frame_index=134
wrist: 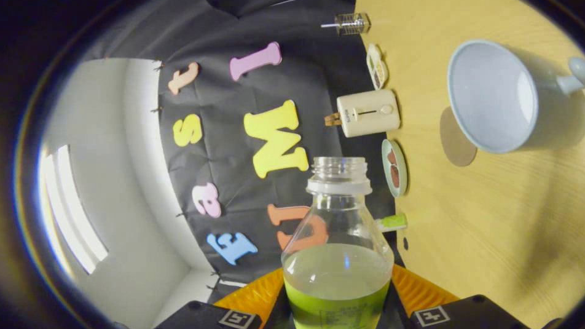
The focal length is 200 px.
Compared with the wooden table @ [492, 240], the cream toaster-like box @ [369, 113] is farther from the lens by 344 millimeters.
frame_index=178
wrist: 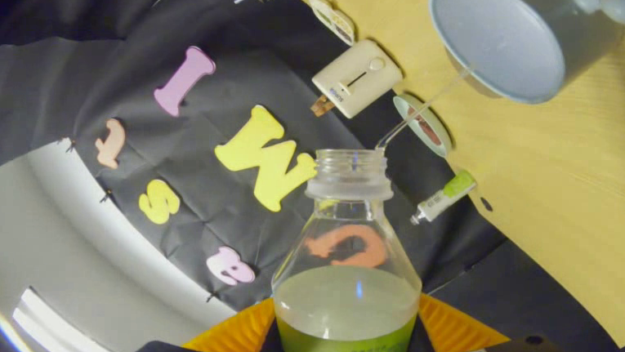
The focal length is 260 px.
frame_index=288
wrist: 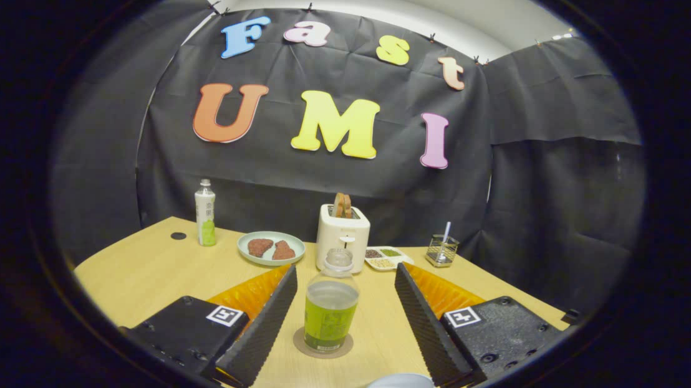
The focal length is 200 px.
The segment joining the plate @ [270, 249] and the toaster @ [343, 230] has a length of 258 millimeters.
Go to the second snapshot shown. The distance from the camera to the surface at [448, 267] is 926 millimeters.
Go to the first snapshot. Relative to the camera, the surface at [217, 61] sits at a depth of 928 millimeters.
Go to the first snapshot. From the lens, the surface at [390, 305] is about 73 millimeters away.
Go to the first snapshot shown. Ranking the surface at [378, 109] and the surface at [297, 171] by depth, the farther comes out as the surface at [297, 171].
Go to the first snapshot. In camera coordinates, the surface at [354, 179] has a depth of 93 millimeters.
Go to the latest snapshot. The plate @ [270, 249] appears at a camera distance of 556 millimeters.
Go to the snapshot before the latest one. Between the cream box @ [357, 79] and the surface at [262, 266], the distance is 960 millimeters.
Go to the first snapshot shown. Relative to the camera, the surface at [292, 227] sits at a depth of 968 millimeters.
